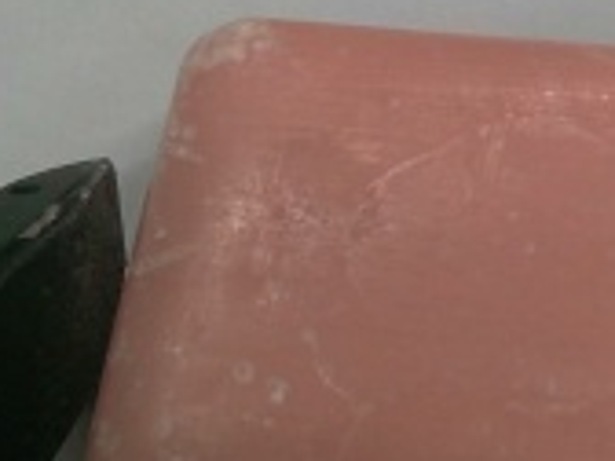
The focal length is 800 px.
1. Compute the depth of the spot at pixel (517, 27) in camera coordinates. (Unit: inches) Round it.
Close to 4in.
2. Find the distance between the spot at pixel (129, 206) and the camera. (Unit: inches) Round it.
I'd say 4in.
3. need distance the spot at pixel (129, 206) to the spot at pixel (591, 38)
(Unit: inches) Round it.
Roughly 3in in a straight line.
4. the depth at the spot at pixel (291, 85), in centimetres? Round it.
7cm or so.
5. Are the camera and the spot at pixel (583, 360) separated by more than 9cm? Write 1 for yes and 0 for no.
0
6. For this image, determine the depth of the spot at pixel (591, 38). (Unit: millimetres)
Approximately 110mm.
